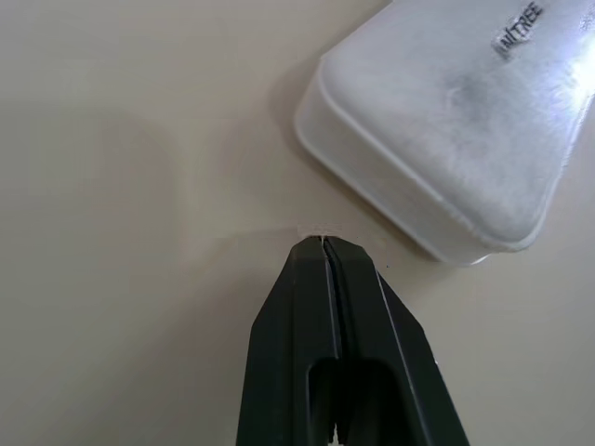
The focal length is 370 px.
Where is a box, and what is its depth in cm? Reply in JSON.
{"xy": [446, 120], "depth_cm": 9.7}
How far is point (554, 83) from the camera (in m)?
0.11
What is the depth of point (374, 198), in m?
0.11
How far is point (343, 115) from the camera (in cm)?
9.5
